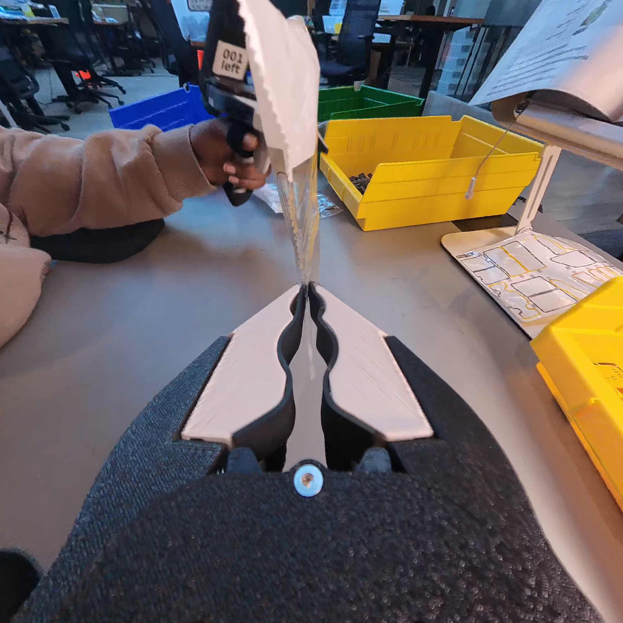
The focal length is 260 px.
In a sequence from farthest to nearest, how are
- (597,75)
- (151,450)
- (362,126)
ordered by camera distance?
1. (362,126)
2. (597,75)
3. (151,450)

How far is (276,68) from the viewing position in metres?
0.090

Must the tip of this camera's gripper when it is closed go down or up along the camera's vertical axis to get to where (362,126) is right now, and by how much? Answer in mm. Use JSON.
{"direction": "up", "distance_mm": 318}

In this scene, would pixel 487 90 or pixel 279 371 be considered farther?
pixel 487 90

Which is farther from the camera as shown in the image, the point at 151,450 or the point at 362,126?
the point at 362,126

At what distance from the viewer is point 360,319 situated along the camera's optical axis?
10.5 centimetres

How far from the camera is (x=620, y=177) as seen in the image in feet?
7.898

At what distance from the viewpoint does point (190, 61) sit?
2.259 m

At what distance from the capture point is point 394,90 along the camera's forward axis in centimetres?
412.5

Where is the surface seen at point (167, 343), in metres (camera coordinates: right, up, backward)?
(-0.144, -0.032, -0.261)

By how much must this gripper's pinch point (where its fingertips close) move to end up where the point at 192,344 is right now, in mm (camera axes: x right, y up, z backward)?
(-119, -47, -108)

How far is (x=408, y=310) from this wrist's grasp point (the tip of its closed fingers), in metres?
0.185

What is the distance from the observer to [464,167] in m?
0.354

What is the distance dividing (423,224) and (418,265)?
4.34 inches

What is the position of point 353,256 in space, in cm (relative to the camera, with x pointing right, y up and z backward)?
(5.9, 7.7, -36.5)

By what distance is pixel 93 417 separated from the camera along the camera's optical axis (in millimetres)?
211

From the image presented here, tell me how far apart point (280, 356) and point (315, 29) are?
16.189 ft

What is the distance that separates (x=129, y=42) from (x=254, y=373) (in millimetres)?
7228

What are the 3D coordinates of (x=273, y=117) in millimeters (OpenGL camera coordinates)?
(-14, 70, -94)

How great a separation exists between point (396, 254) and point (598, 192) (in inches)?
118.38

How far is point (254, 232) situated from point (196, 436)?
375mm

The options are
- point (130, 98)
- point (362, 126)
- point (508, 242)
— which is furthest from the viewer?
point (130, 98)

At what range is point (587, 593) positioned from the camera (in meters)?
0.152

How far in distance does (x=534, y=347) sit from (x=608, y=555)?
0.457 ft

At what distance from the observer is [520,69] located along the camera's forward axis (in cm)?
26.7

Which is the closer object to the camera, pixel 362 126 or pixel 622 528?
pixel 622 528

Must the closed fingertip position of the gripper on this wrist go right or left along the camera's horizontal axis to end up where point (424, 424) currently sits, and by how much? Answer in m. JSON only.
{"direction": "right", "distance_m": 0.029}
